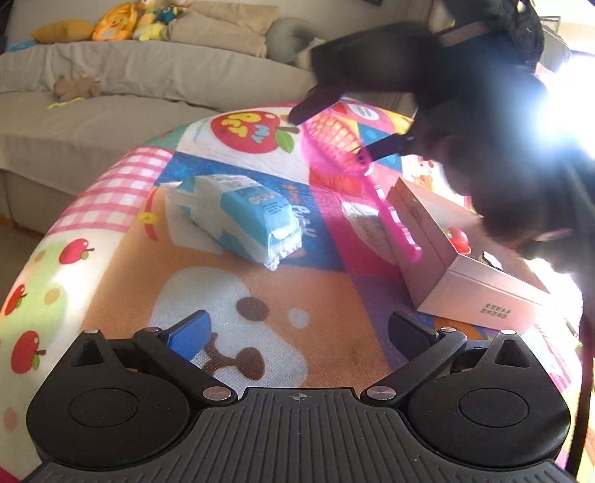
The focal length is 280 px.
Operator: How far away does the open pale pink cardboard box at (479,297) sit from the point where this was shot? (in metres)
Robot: 0.227 m.
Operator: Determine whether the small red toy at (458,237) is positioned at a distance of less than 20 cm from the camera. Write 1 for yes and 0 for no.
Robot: 0
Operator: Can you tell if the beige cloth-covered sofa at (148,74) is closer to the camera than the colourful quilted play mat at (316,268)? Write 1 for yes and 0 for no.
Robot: 0
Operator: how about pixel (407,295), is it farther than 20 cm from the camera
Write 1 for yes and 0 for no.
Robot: 1
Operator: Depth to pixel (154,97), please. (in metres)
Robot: 0.979 m.
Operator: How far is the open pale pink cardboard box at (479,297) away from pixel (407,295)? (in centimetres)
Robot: 7.6 cm.
